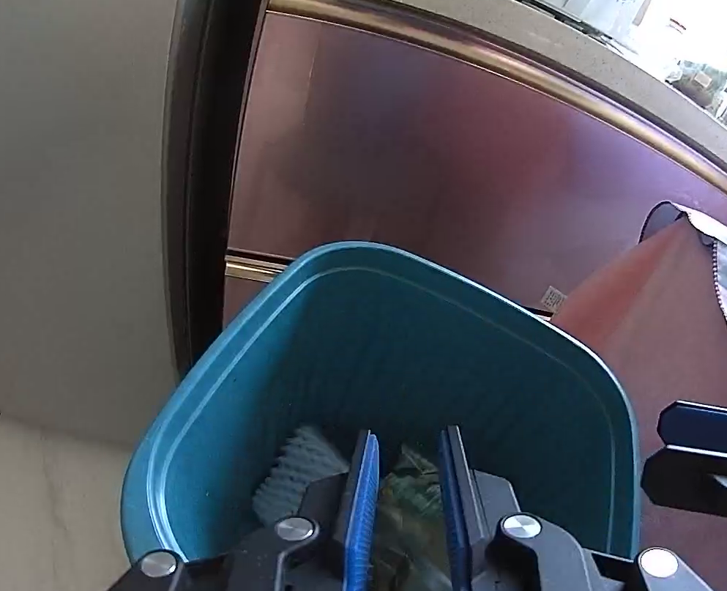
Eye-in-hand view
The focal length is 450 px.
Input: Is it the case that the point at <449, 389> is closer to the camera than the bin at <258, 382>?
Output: No.
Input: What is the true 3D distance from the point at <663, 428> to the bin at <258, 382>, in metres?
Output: 0.18 metres.
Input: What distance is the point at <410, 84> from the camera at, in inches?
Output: 16 inches.
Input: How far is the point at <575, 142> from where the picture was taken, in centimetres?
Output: 43 centimetres.
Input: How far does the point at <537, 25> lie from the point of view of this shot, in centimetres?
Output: 35 centimetres.
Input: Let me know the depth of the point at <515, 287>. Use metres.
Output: 0.58 metres.
